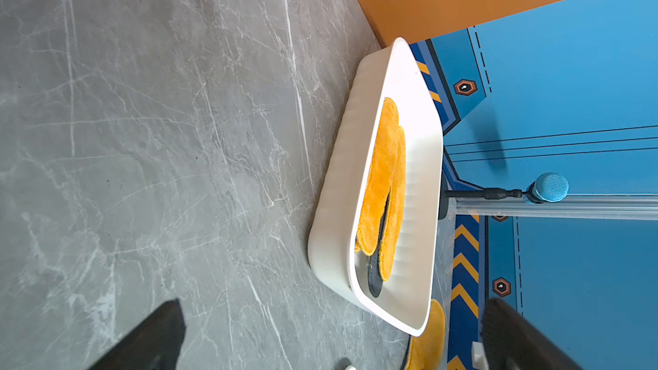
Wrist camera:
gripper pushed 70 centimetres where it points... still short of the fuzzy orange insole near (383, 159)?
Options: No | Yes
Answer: No
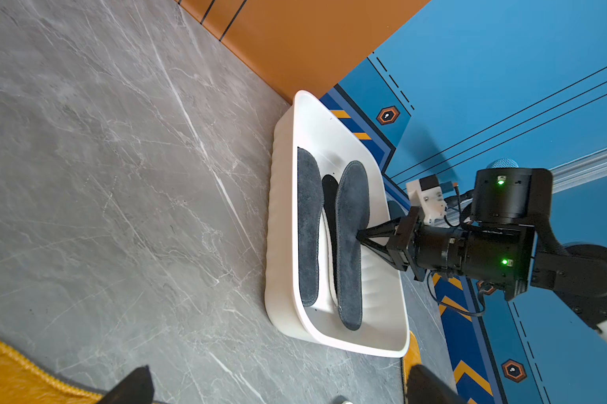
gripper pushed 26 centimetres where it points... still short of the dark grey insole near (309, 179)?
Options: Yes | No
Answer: Yes
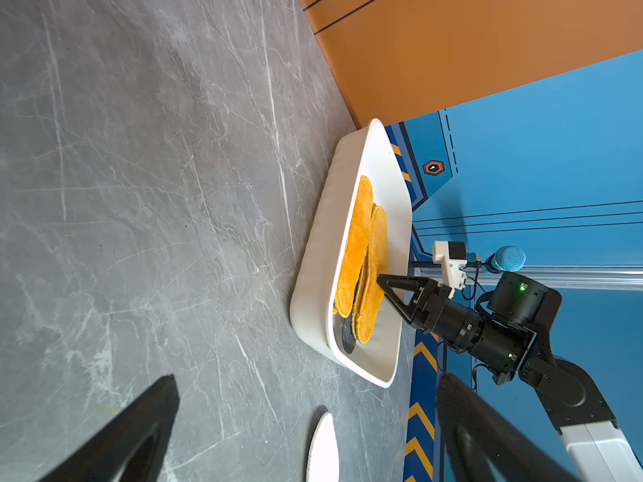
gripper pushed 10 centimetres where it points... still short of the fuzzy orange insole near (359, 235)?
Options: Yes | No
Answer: Yes
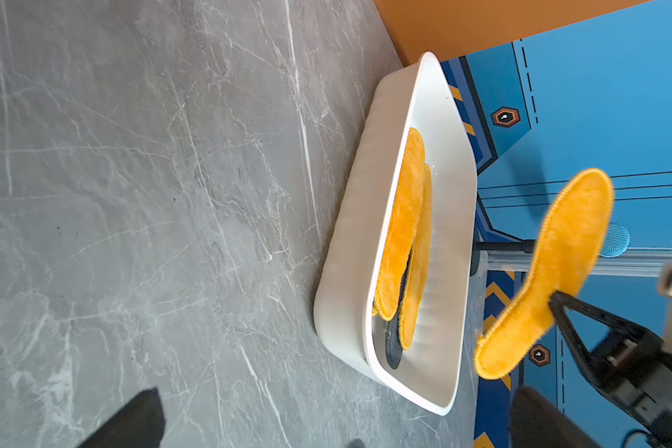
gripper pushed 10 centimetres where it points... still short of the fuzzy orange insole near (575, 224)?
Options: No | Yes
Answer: Yes
